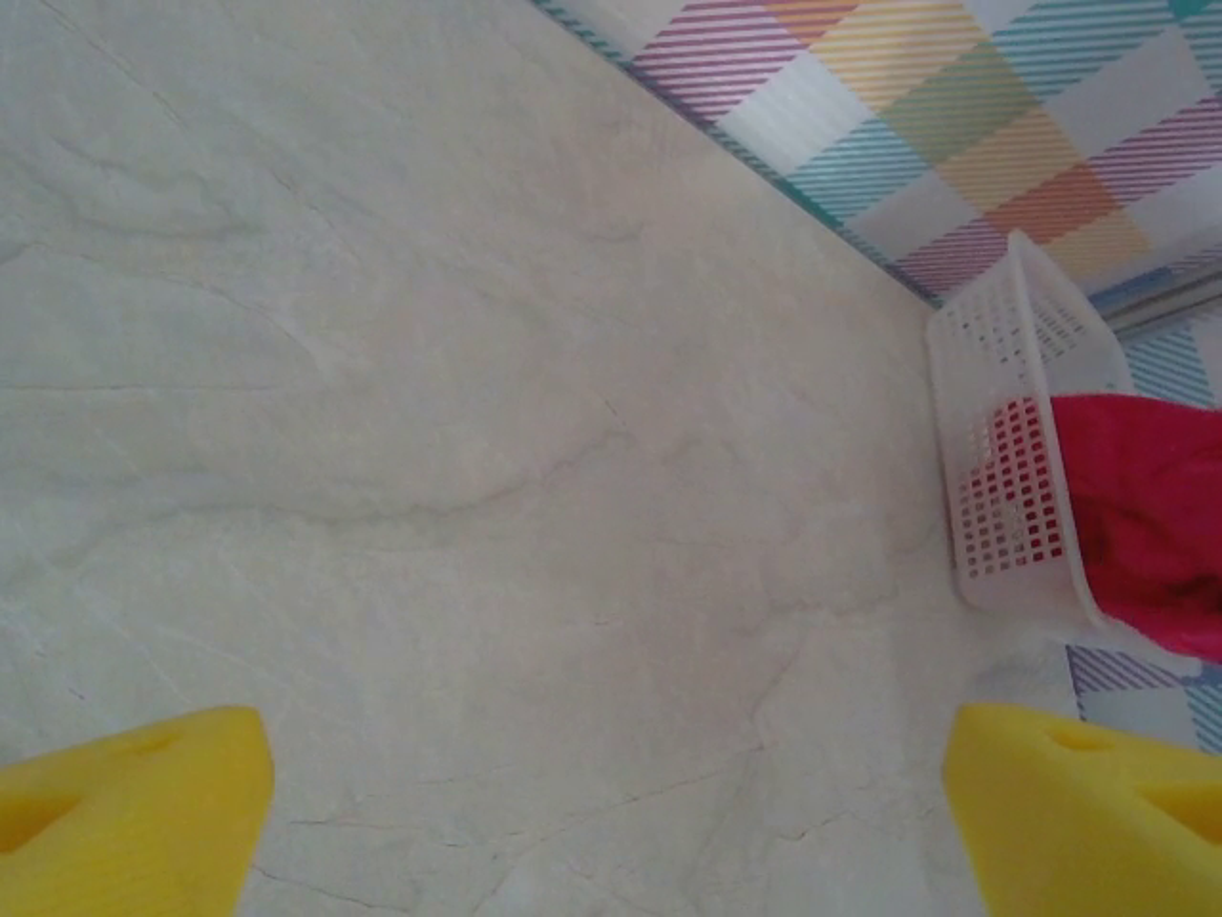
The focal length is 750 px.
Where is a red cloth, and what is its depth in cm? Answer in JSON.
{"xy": [1142, 457], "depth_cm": 49.5}
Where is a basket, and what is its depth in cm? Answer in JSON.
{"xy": [1020, 339], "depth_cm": 59.3}
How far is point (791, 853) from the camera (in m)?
0.394
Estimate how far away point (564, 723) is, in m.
0.326
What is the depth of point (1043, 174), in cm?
63.0
